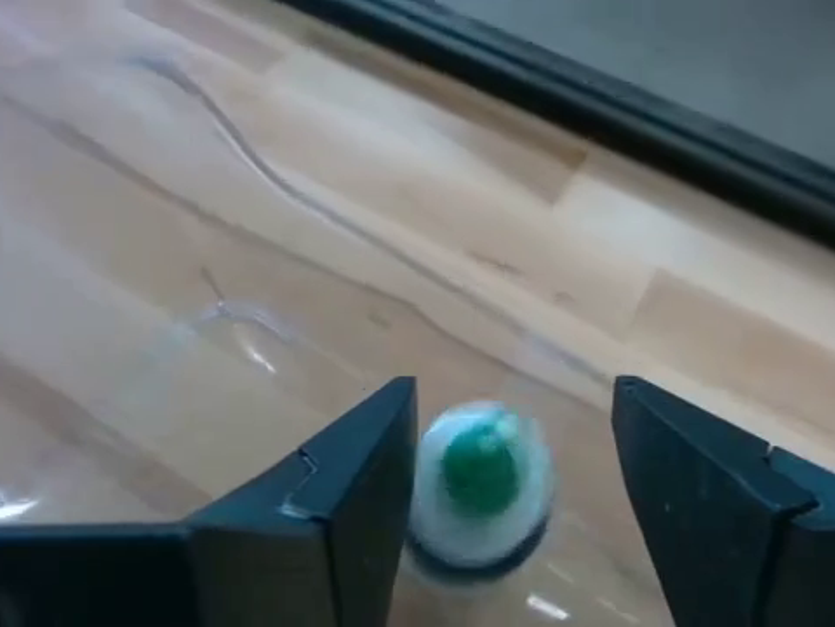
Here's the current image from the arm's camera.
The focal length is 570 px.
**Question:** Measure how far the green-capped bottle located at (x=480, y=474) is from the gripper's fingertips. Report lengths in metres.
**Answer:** 0.015 metres

